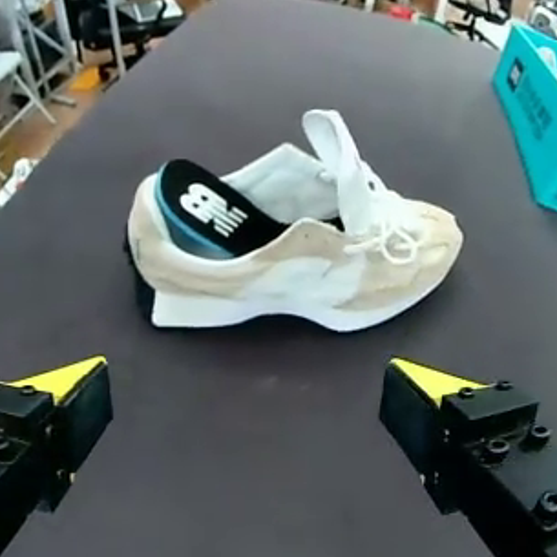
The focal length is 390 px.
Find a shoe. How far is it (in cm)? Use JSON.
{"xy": [302, 234], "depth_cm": 23.9}
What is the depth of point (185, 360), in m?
0.294
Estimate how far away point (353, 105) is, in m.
0.526
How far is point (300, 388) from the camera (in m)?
0.282
